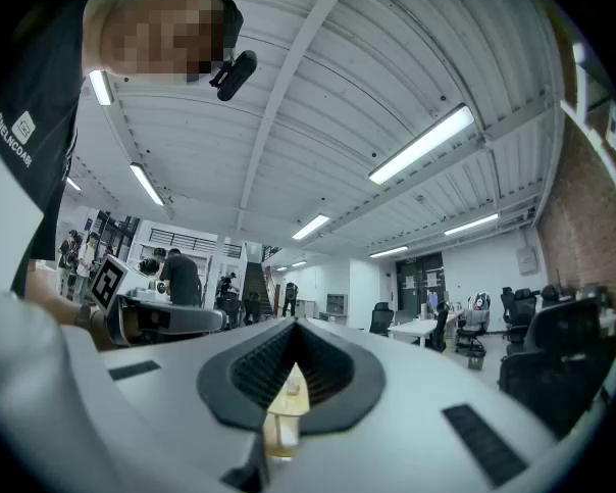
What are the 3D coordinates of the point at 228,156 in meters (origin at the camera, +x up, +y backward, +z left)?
(1.134, -1.639, 0.982)

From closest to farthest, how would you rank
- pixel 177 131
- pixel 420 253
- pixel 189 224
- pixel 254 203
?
pixel 177 131 < pixel 254 203 < pixel 189 224 < pixel 420 253

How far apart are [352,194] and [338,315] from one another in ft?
9.78

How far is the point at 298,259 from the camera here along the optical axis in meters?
5.26

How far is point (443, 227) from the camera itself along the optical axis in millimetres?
2797

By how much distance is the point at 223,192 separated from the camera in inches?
91.87

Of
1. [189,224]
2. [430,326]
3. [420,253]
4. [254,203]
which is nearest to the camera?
[430,326]

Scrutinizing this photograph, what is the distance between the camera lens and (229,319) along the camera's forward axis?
265.6cm

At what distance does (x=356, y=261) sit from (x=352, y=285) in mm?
710

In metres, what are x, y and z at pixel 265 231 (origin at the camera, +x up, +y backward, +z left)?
(0.401, -3.923, 1.104)

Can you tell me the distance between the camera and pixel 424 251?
412.8 centimetres

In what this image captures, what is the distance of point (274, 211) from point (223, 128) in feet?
5.95

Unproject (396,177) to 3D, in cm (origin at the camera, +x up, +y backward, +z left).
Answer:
(95.7, -188.9, -123.1)

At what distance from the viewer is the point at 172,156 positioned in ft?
4.87

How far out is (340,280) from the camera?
4.44 m

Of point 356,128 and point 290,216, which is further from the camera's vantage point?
point 290,216

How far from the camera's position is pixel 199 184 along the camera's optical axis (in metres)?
2.09

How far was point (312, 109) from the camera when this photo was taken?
3.762 ft

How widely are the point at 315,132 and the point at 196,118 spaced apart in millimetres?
1278

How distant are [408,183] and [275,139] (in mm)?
1785

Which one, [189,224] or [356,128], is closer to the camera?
[356,128]

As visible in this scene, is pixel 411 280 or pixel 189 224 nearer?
pixel 189 224

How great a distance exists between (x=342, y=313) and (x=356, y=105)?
4275 millimetres
